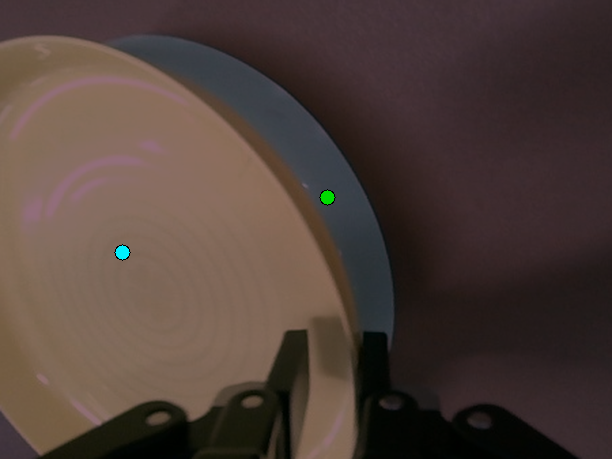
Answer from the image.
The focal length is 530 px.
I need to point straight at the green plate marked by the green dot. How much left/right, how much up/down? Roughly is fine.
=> 0 cm left and 5 cm up
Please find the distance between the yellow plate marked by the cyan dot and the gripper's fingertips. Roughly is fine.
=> approximately 10 cm
